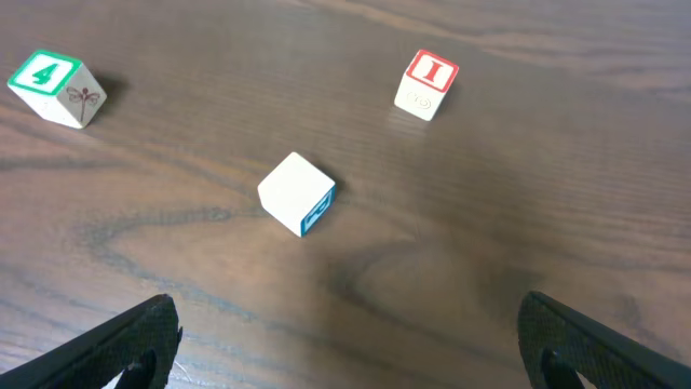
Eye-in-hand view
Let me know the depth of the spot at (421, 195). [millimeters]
Its depth is about 226mm.

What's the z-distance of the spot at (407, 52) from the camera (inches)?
Its depth is about 11.0in.

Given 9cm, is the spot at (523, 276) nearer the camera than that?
nope

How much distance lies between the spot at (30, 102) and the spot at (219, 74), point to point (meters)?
Straight line: 0.111m.

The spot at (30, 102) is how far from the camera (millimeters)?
I'd estimate 205mm.

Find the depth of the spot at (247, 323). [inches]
7.2in or so.

